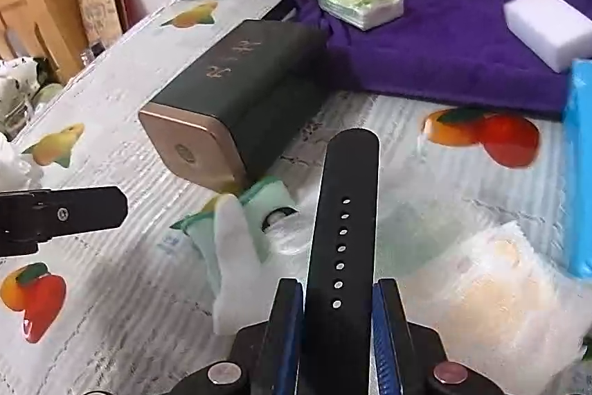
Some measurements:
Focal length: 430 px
Question: what is distance between the purple towel at pixel (453,44) and the dark green tin at pixel (238,99)
Use centimeters.
Answer: 20.8

Question: what length is the dark green tin
Use centimeters.
Answer: 14.8

Question: Roughly how far is the white sponge at pixel (552,28) from the white-and-green glove at pixel (234,258) in the actual scene? Use centimeters.
Answer: 29.4

Question: closer one? the white-and-green glove / the black watch strap
Answer: black watch strap

